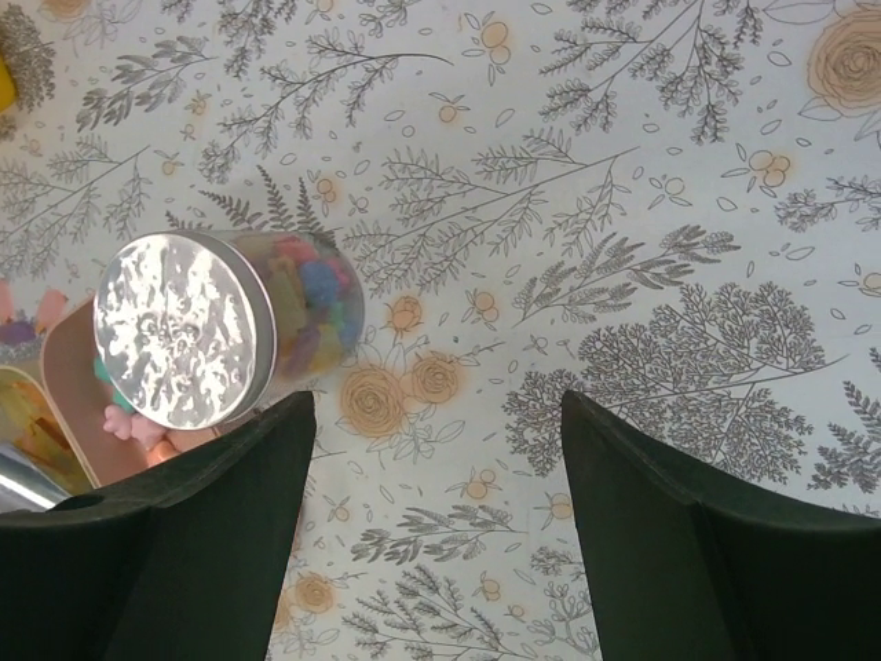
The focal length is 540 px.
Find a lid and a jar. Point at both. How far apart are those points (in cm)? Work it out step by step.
Lid: at (185, 327), depth ≈ 21.9 cm
Jar: at (215, 322), depth ≈ 21.5 cm
Difference across the image ≈ 1.4 cm
Depth difference = 21.9 - 21.5 = 0.4 cm
Total distance = sqrt(difference across the image^2 + depth difference^2) = sqrt(1.4^2 + 0.4^2) = 1.5 cm
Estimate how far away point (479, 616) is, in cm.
31.8
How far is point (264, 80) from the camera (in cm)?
29.8
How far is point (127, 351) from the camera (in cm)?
23.0
